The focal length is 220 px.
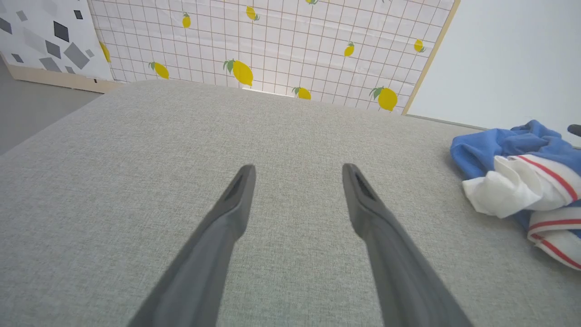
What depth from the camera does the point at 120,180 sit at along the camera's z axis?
0.210 m

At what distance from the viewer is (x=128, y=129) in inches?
10.77

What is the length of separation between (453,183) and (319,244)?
0.184 meters

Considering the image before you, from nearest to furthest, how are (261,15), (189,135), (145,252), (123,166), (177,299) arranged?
(177,299) < (145,252) < (123,166) < (189,135) < (261,15)

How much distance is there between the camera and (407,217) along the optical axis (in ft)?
0.680

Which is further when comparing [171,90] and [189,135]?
[171,90]

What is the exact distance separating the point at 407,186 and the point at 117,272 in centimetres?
26.4

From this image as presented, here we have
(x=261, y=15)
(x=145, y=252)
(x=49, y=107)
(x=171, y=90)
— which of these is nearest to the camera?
(x=145, y=252)

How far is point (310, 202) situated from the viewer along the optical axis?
0.209 meters

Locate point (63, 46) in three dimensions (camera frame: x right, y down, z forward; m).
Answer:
(-0.886, -0.429, 0.833)

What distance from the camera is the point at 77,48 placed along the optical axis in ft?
2.744

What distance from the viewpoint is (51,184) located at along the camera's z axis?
0.199 metres

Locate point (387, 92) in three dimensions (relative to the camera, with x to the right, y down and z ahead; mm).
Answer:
(363, -237, 836)

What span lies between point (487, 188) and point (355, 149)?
0.444 feet

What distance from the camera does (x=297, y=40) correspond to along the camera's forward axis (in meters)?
0.760

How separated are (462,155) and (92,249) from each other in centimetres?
37.5

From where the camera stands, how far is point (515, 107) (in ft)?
2.912

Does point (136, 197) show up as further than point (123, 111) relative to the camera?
No

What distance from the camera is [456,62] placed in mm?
794

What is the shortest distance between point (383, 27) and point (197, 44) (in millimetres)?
636

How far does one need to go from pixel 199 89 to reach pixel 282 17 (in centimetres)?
49.3

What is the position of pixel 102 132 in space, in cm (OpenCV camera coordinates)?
(-22.8, -2.8, 26.6)
